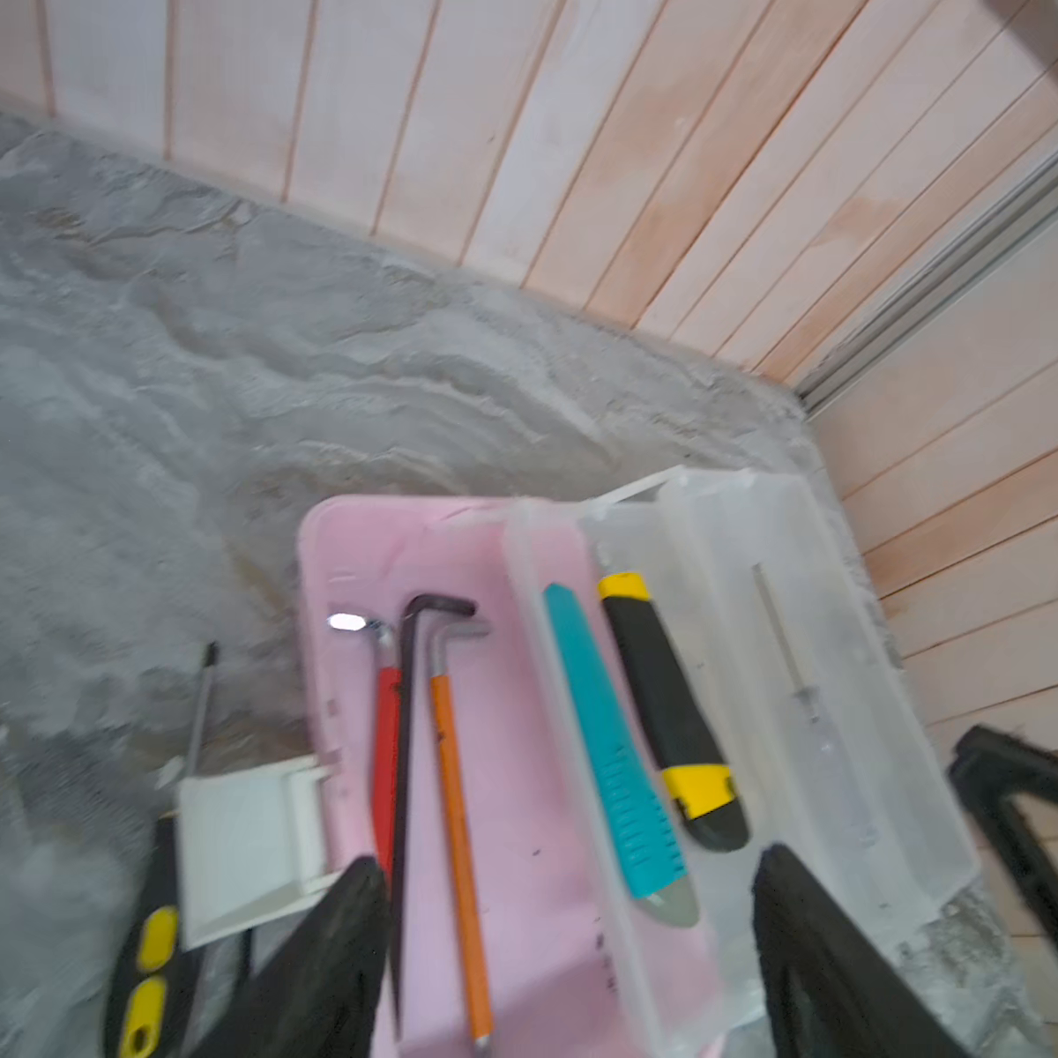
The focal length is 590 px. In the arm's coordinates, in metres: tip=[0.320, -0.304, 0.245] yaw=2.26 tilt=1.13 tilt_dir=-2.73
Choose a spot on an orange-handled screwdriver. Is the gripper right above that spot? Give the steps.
Orange-handled screwdriver: at (479, 1008)
Spot straight below the gripper: (302, 943)
Error right in the image ≈ 0.081 m
Error up in the image ≈ -0.024 m
Image right, in the arm's axes = (cos(yaw), sin(yaw)) = (cos(2.26), sin(2.26)) = (-0.636, 0.772)
Image up, in the arm's axes = (-sin(yaw), cos(yaw)) = (-0.772, -0.636)
Move = error right * image right + error up * image up = 0.081 * (-0.636, 0.772) + (-0.024) * (-0.772, -0.636) = (-0.033, 0.078) m
Goal = tip + move = (0.320, -0.304) + (-0.033, 0.078) = (0.287, -0.226) m
Distance to move = sqrt((-0.033)^2 + 0.078^2) = 0.085 m
Lined up (within 0.02 m)? 0.085 >= 0.02, so no
